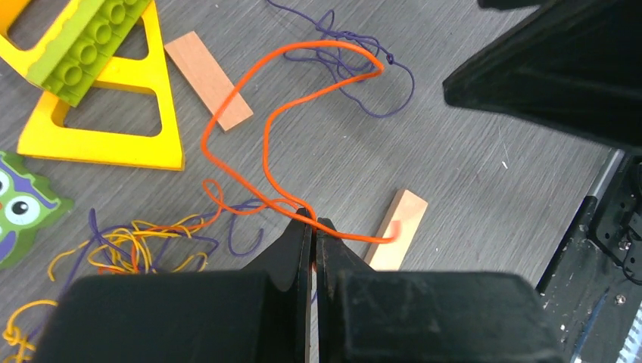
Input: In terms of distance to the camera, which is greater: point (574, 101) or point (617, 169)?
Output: point (617, 169)
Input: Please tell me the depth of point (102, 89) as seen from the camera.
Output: 23.0 centimeters
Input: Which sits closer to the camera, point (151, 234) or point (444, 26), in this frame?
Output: point (151, 234)
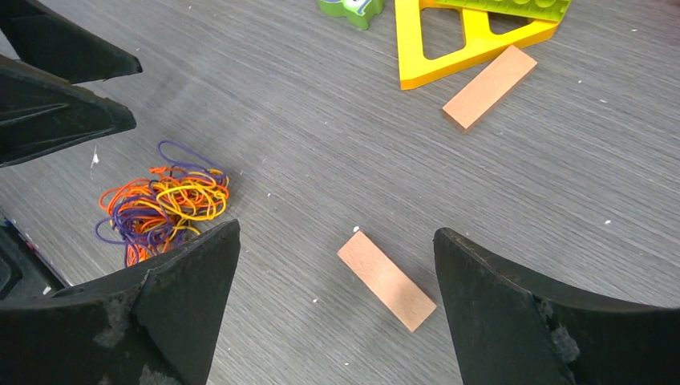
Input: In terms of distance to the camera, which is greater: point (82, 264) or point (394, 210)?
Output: point (82, 264)
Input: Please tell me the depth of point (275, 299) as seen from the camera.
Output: 27.0 centimeters
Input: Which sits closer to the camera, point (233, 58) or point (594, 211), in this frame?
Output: point (594, 211)
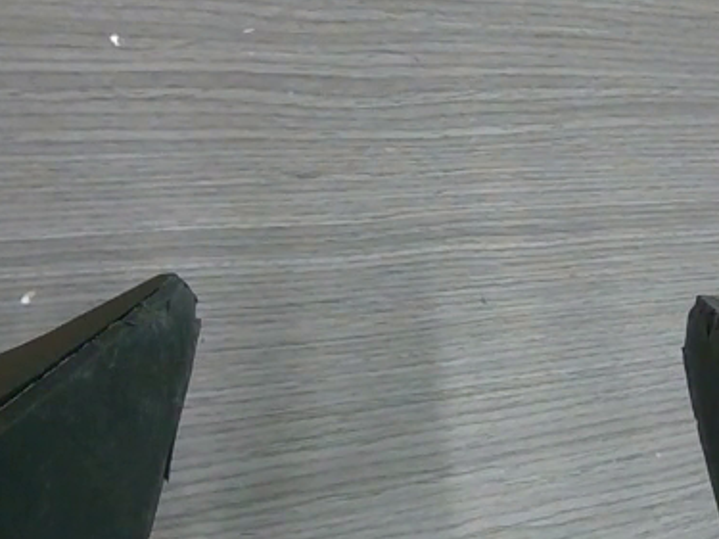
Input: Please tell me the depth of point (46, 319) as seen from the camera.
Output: 21.0 centimeters
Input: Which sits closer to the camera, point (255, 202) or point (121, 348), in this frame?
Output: point (121, 348)
